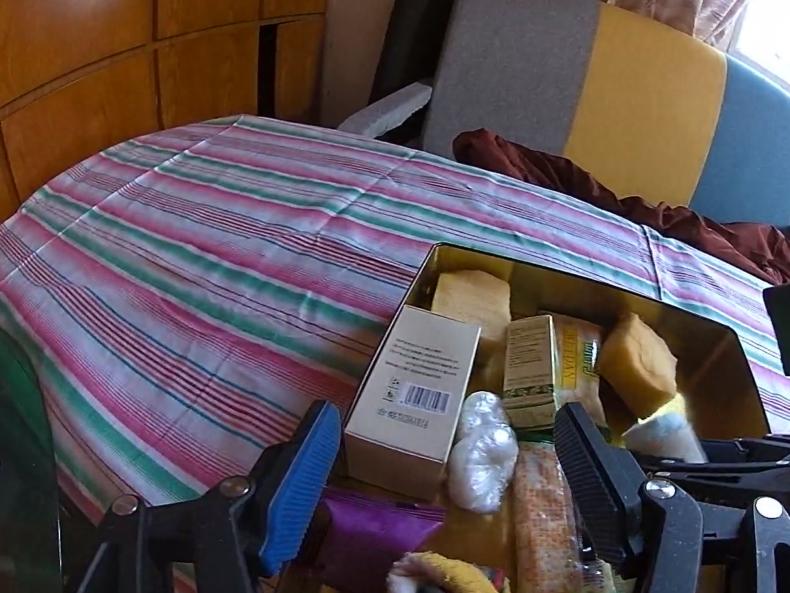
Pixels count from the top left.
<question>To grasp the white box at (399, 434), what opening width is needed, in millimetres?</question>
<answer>~51mm.</answer>
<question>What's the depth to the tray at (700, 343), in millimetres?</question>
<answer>~304mm.</answer>
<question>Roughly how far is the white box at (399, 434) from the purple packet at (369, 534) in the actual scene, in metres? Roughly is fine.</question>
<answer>~0.05m.</answer>
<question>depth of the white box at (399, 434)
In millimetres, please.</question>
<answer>~179mm.</answer>
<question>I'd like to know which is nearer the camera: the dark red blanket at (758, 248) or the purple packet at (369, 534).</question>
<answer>The purple packet.</answer>
